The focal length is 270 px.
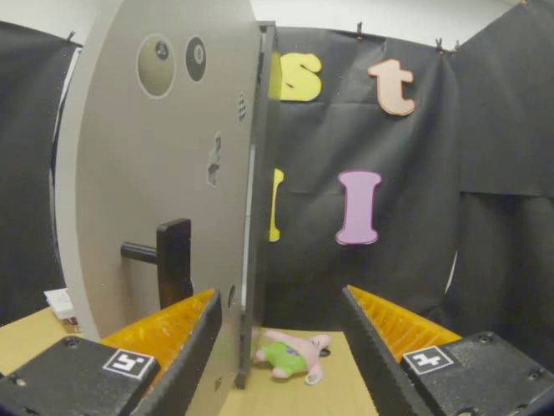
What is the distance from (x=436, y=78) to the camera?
0.807 m

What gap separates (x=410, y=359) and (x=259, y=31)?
0.547 metres

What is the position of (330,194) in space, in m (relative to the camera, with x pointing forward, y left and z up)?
(0.944, -0.192, 0.055)

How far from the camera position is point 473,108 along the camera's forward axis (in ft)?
2.332

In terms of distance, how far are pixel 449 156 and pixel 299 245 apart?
695 mm

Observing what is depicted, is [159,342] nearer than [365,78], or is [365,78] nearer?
[159,342]

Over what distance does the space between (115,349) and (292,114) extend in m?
0.959

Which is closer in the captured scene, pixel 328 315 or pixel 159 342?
pixel 159 342

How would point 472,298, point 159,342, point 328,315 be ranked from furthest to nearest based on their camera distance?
point 328,315 > point 472,298 > point 159,342

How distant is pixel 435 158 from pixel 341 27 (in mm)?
777

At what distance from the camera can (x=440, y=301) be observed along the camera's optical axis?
3.013ft

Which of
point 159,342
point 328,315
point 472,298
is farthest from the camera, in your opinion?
point 328,315

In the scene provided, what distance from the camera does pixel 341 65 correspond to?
864 mm

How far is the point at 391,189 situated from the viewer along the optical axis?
3.007 feet

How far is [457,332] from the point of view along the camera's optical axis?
76.5 cm

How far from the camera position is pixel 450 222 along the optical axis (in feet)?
2.885

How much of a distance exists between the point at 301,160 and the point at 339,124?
0.209 meters

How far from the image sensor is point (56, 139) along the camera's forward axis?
2.841 ft

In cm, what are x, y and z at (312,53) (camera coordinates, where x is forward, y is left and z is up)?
(86.4, -14.3, 67.7)

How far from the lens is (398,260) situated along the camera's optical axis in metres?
0.945

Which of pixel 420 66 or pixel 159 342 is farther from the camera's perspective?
pixel 420 66

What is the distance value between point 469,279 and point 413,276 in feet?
0.785

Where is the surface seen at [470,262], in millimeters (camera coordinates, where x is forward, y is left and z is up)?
(785, -719, -250)
